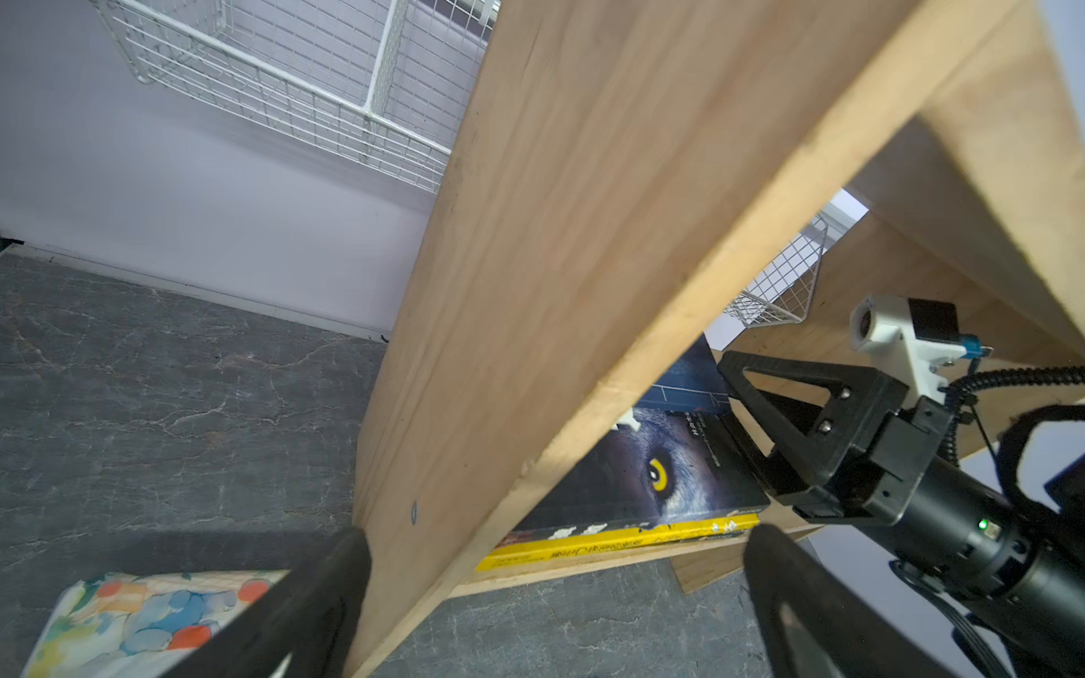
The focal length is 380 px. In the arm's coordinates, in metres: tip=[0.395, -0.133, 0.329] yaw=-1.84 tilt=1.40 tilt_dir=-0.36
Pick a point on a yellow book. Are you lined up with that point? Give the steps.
Yellow book: pixel (616, 543)
Spot straight below the gripper: below the picture
Gap right in the picture ≈ 0.080 m
Gap up in the picture ≈ 0.051 m
Picture right, in the arm's axes = (cos(yaw), sin(yaw)) = (cos(-1.84), sin(-1.84)) = (-0.266, -0.964)
Picture up, in the arm's axes = (-sin(yaw), cos(yaw)) = (0.964, -0.266)
Move = gap right × picture right + gap up × picture up = 0.080 × (-0.266, -0.964) + 0.051 × (0.964, -0.266) = (0.028, -0.091) m
New position = tip + move = (0.395, -0.133) + (0.028, -0.091) = (0.423, -0.224) m
Distance to move = √(0.028² + (-0.091)²) = 0.095 m
Lined up (within 0.02 m)? 0.095 ≥ 0.02, so no
